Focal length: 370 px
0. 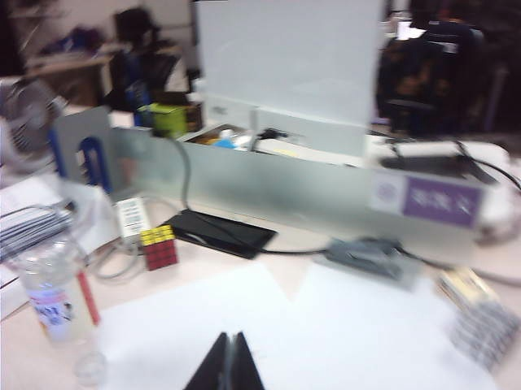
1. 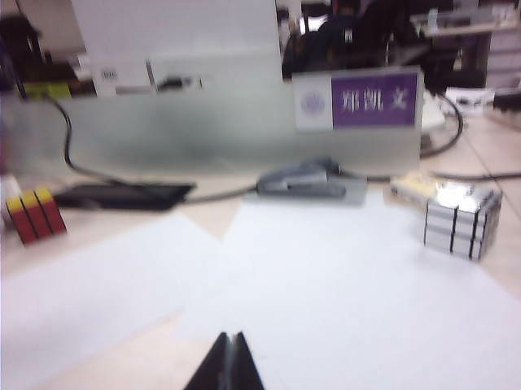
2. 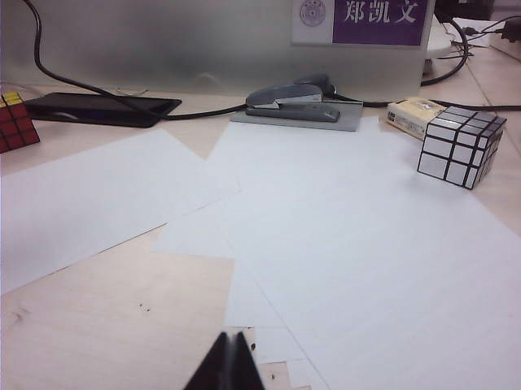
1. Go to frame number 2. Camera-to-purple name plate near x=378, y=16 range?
49.9 cm
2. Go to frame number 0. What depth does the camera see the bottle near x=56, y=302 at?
41.8 cm
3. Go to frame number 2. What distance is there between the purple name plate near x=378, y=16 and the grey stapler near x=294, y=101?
15.7 cm
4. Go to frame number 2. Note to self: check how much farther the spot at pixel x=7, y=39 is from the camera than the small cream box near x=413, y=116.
22.6 cm
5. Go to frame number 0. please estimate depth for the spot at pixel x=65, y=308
42.8 cm
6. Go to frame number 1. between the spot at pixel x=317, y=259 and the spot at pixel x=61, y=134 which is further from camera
The spot at pixel x=61, y=134
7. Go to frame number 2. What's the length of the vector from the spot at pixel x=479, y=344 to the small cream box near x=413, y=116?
30.1 cm
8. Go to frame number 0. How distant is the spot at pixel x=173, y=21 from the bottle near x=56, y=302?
437.1 cm
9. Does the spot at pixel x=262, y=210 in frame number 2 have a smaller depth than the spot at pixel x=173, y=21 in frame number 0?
Yep
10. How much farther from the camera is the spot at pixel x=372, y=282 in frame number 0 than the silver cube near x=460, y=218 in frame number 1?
26.9 cm
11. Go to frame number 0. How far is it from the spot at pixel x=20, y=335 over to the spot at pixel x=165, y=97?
76.8 cm
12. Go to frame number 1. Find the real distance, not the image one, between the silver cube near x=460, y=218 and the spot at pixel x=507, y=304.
8.9 cm
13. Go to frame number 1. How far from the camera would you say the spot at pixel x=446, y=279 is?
36.1 cm
